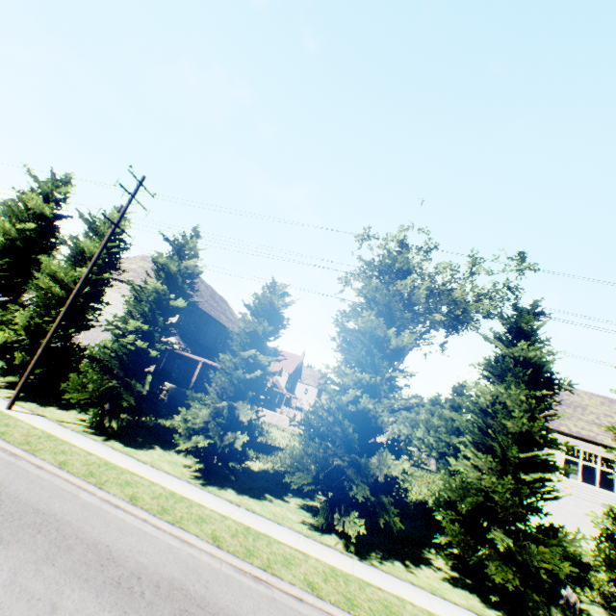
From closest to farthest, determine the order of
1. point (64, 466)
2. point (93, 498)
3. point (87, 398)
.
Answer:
point (93, 498) < point (64, 466) < point (87, 398)

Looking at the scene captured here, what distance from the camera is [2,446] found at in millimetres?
9328

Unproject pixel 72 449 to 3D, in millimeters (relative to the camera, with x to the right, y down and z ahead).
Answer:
(-8094, 4883, 10594)

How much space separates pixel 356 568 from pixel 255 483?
6205 mm

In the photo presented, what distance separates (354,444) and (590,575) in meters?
12.5

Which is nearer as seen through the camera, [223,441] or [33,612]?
[33,612]

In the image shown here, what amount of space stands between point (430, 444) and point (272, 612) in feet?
154

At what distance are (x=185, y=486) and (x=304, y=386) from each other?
217 feet

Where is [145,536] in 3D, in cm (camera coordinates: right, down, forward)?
(-386, 545, 734)

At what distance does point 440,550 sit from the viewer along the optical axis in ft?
43.0

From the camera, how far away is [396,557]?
36.6 feet

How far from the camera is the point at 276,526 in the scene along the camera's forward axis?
10.1 m

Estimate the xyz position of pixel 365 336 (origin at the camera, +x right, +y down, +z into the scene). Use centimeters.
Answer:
(238, 118, 1280)

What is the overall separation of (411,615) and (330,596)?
7.25 ft

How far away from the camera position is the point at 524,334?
483 inches

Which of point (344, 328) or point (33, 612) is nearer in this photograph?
point (33, 612)

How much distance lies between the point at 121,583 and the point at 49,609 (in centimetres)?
120

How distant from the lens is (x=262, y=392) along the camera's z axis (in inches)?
560

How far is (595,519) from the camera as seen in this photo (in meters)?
11.4

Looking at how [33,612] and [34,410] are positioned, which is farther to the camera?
[34,410]

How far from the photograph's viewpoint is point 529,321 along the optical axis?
39.4ft

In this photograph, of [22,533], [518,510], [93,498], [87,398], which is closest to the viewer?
[22,533]

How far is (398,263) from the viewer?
1394 centimetres
